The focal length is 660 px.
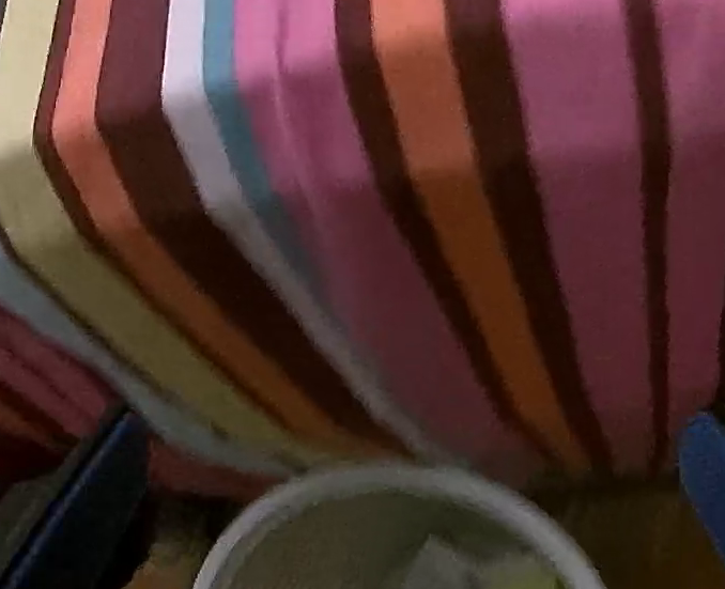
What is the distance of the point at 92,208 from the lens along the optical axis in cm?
17.8

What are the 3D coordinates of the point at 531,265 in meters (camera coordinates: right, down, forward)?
(0.046, -0.008, 0.175)

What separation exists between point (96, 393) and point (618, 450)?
0.872ft

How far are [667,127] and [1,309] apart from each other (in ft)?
0.77

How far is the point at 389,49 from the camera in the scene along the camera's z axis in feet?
0.44

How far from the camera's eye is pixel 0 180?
0.18 meters

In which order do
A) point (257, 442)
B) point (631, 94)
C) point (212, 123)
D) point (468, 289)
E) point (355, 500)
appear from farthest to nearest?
1. point (355, 500)
2. point (257, 442)
3. point (468, 289)
4. point (212, 123)
5. point (631, 94)

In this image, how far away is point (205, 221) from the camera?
0.569 feet

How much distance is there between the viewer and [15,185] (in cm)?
17.9

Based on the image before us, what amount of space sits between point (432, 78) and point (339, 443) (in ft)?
0.68

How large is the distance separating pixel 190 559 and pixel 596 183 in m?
0.57

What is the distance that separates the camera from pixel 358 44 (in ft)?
0.45

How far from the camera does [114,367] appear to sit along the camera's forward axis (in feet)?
0.83

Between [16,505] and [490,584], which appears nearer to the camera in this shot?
[16,505]

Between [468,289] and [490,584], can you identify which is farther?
[490,584]

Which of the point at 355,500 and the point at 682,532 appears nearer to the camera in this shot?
the point at 355,500

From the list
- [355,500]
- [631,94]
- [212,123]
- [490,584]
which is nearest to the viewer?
[631,94]

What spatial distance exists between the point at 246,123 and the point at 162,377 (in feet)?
0.46

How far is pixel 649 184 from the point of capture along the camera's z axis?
145 mm

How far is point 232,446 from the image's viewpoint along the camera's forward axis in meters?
0.32

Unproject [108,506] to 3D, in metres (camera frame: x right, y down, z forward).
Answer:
(-0.039, 0.033, 0.093)

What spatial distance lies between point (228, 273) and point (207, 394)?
0.299 ft

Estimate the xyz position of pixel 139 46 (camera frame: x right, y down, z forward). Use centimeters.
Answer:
(-6.1, -6.5, 16.1)
